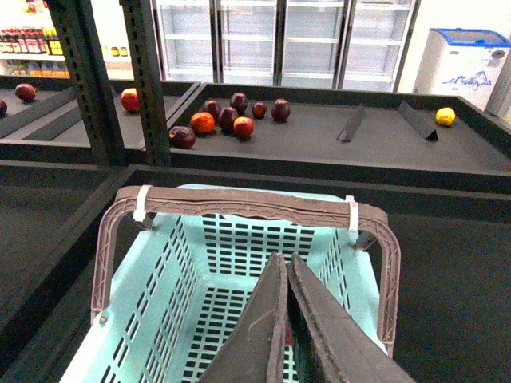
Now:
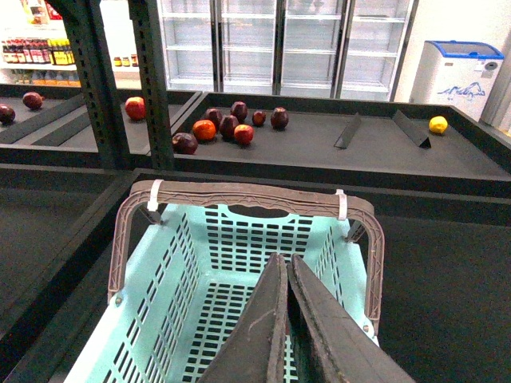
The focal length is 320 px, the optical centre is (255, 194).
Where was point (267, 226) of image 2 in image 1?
[267, 228]
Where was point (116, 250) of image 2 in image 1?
[100, 264]
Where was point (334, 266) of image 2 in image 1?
[341, 275]
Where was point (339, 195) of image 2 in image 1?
[349, 204]
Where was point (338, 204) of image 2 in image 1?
[349, 214]
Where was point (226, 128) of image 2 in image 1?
[225, 120]
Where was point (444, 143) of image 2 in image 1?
[451, 136]
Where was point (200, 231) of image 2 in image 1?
[196, 234]
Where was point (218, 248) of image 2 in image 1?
[216, 251]
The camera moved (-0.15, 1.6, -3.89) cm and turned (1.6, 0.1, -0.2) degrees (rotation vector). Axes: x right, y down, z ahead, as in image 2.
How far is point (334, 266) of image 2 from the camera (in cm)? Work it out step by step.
In image 1: (341, 275)
Lens distortion: small
With the camera's turn undone = (341, 275) rotated by (-1.6, -0.1, 0.2) degrees = (341, 285)
Disparity in y = 285 − 266 = 19 px
Pixels from centre = 285 − 194 = 91 px
Depth = (focal length × move down − pixels from centre × move ahead) ÷ disparity = (320 × 1.6 − 91 × (-3.89)) ÷ 19 = (512 − (-353.99)) ÷ 19 = 865.99 ÷ 19 = 45.6 cm
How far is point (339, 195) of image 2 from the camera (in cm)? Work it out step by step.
In image 1: (349, 204)
Lens distortion: small
With the camera's turn undone = (349, 204) rotated by (-1.6, -0.1, 0.2) degrees = (348, 213)
Disparity in y = 213 − 195 = 18 px
Pixels from centre = 213 − 194 = 19 px
Depth = (focal length × move down − pixels from centre × move ahead) ÷ disparity = (320 × 1.6 − 19 × (-3.89)) ÷ 18 = (512 − (-73.91)) ÷ 18 = 585.91 ÷ 18 = 32.6 cm
